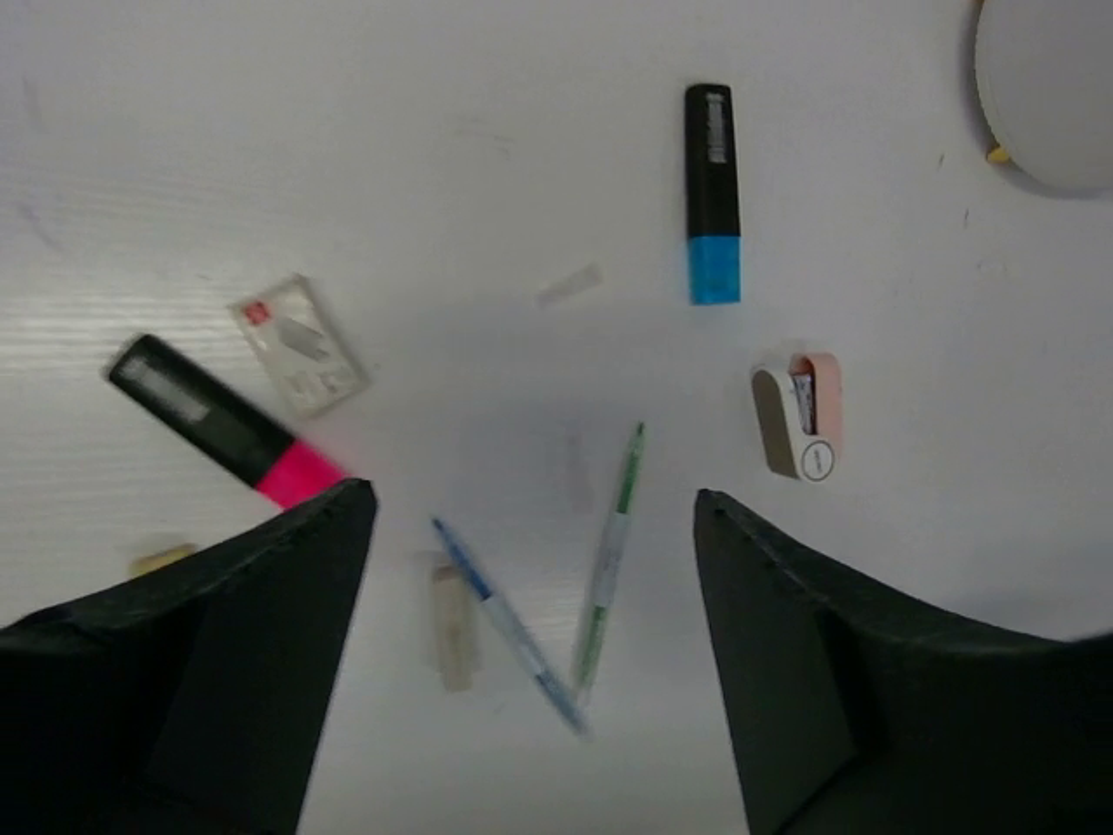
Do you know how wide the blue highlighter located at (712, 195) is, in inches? 1.0 in
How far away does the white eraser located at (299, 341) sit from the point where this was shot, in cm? 27.9 cm
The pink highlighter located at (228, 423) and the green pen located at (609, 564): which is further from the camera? the green pen
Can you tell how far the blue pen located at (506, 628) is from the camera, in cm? 33.0 cm
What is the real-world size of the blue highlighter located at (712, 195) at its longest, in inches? 4.1 in
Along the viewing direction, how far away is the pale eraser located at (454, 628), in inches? 12.1 in
